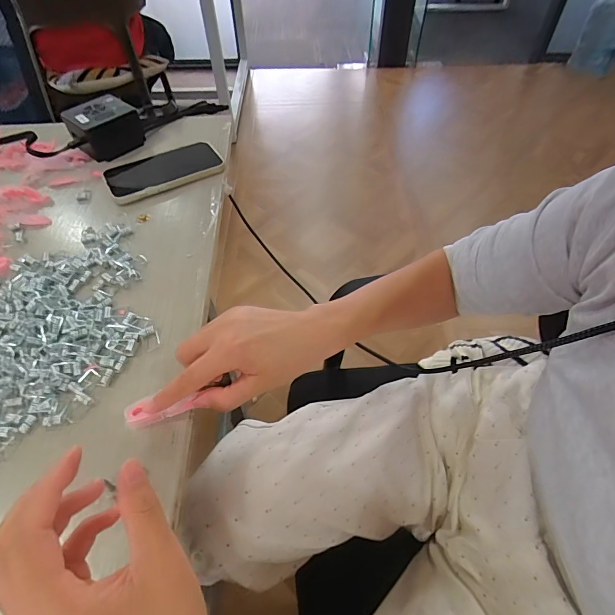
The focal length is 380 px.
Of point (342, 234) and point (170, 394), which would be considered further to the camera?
point (342, 234)

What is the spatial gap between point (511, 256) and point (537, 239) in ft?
0.083

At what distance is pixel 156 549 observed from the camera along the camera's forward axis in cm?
18.5

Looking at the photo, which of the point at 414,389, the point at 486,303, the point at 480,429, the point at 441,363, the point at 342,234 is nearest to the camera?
the point at 486,303

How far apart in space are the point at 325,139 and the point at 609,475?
1985mm

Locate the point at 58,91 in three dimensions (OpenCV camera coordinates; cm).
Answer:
(-81.2, -70.4, 124.1)

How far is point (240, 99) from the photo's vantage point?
200.4 centimetres

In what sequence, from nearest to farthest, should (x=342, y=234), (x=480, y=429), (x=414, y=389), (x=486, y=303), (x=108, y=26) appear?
(x=486, y=303), (x=480, y=429), (x=414, y=389), (x=108, y=26), (x=342, y=234)

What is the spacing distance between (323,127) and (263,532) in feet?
6.970

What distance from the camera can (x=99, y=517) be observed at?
0.700 feet

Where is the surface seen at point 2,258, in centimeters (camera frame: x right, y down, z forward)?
(-31.8, -5.1, 39.7)

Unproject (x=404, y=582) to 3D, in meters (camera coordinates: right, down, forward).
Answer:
(0.104, 0.294, 0.408)

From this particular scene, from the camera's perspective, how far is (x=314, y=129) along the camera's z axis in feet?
6.756

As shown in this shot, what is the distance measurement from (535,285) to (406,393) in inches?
8.17

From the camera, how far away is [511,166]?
1.857 metres

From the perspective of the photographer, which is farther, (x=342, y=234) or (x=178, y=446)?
(x=342, y=234)

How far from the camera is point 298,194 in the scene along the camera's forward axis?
1.689 m

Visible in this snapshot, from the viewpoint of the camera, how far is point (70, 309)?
0.353 m

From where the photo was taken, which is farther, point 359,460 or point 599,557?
point 359,460

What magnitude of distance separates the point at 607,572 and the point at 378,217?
1.553 meters

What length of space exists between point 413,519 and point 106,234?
1.490ft

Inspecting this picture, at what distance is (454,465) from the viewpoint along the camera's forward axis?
0.407 meters

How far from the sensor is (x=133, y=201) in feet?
1.481
